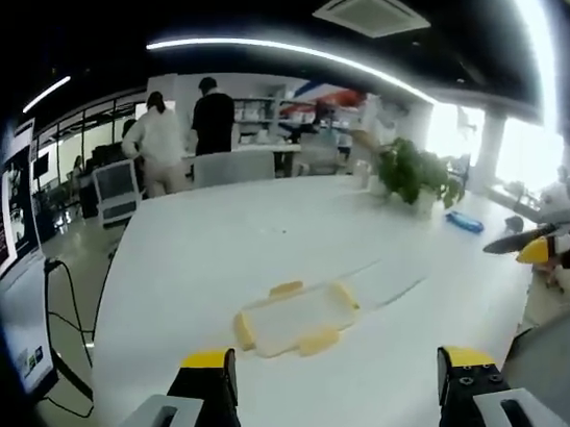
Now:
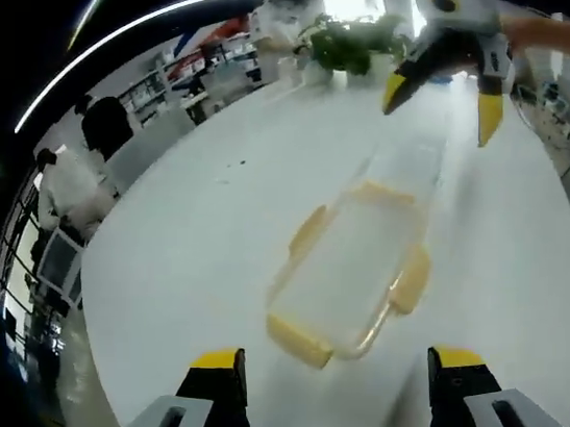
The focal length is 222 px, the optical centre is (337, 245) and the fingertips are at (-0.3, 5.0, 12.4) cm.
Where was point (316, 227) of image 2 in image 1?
[289, 291]
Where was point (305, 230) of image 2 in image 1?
[282, 288]
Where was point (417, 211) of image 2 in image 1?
[353, 314]
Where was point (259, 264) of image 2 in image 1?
[251, 290]
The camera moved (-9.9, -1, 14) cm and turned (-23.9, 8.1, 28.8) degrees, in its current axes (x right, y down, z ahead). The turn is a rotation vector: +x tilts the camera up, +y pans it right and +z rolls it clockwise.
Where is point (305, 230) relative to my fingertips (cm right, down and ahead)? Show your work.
Match in image 1: (282, 288)
Lens distortion: small
Without the rotation = (282, 288) rotated by (23.9, -8.1, -28.8) degrees = (255, 228)
Shift in x = 255 − 305 = -50 px
Pixels from centre = 255 − 337 = -82 px
Depth = (focal length × move right − pixels from centre × move ahead) / shift = (222 × (-9.9) − (-82) × 14) / (-50) = (-2197.8 − (-1148)) / (-50) = -1049.8 / (-50) = 21.0 cm
Right of the camera = (x − centre x) × depth / focal length = (305 − 337) × 21.0 / 222 = -3.0 cm
Down from the camera = (y − centre y) × depth / focal length = (230 − 245) × 21.0 / 222 = -1.4 cm
Offset = (right, down, depth) − fingertips = (-3.0, -1.4, 21.0) − (-0.3, 5.0, 12.4) = (-2.7, -6.4, 8.6) cm
Between the fingers? no
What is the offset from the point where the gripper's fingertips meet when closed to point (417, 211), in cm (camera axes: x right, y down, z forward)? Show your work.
Match in image 1: (353, 314)
Lens distortion: small
Without the rotation = (353, 314) rotated by (23.9, -8.1, -28.8) degrees = (330, 215)
Shift in x = 330 − 417 = -87 px
Pixels from centre = 330 − 337 = -7 px
Depth = (focal length × move right − pixels from centre × move ahead) / shift = (222 × (-9.9) − (-7) × 14) / (-87) = (-2197.8 − (-98)) / (-87) = -2099.8 / (-87) = 24.1 cm
Right of the camera ≈ 9.1 cm
Down from the camera ≈ -3.9 cm
Offset = (right, down, depth) − fingertips = (9.1, -3.9, 24.1) − (-0.3, 5.0, 12.4) = (9.4, -8.9, 11.7) cm
Between the fingers? no
